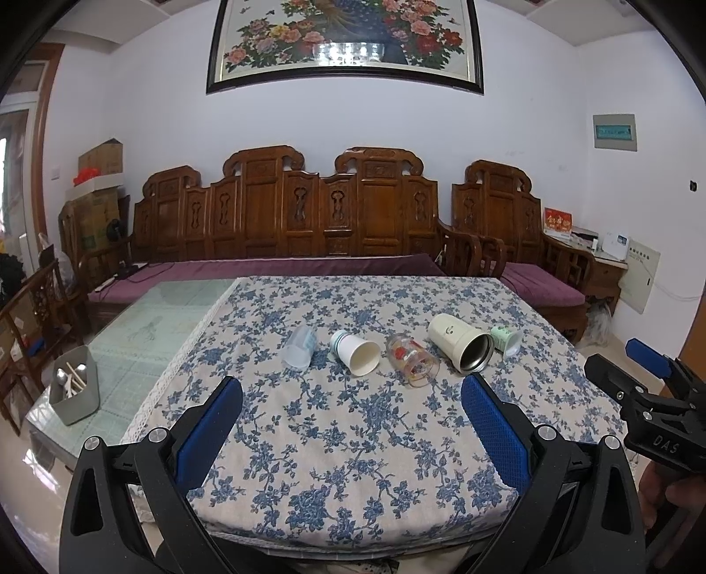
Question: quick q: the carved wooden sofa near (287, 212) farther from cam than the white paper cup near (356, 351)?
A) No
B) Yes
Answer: B) Yes

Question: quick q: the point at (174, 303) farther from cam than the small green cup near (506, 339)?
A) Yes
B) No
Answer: A) Yes

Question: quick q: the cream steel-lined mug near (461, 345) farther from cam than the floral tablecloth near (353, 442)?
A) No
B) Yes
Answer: B) Yes

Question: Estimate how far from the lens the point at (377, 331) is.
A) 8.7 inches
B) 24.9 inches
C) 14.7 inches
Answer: B) 24.9 inches

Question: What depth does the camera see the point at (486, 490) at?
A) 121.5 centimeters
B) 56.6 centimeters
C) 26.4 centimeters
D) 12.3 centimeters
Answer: C) 26.4 centimeters

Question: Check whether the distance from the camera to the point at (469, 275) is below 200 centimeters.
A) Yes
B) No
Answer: A) Yes

